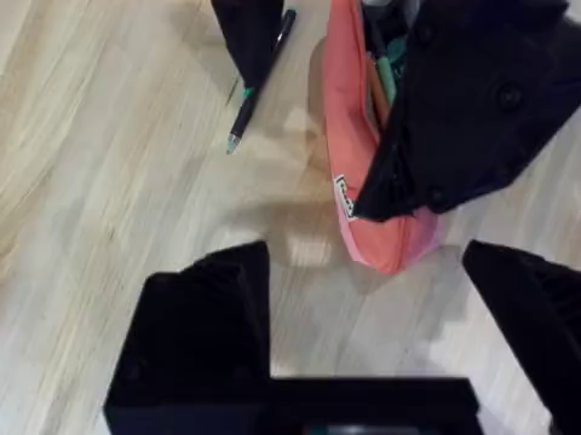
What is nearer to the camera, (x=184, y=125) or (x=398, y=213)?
(x=398, y=213)

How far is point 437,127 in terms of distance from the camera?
0.410 feet

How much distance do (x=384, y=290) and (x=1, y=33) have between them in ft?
1.483

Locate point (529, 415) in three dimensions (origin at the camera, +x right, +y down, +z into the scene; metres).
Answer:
(0.197, 0.163, 0.373)

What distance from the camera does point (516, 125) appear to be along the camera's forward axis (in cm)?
11.2

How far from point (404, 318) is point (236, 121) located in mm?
230

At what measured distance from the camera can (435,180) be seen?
13.3 centimetres

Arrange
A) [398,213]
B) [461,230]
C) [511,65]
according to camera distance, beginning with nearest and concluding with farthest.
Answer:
[511,65] < [398,213] < [461,230]

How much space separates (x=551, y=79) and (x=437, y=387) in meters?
0.073

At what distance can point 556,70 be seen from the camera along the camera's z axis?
4.02 inches

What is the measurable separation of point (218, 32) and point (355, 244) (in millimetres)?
239

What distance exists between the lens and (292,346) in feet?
1.276

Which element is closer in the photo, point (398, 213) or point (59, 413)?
point (398, 213)

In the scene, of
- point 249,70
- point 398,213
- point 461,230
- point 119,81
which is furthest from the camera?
point 119,81

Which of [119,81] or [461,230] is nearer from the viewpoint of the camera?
[461,230]

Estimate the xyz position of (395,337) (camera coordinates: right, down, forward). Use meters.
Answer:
(0.090, 0.104, 0.384)

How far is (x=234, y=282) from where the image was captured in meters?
0.133

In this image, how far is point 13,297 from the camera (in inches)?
16.07

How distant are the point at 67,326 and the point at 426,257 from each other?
0.335m

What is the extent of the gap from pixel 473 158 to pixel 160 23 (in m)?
0.389

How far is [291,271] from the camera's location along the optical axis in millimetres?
394

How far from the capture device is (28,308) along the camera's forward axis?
1.334 feet

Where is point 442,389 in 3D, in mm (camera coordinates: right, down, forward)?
(29, 33, 86)
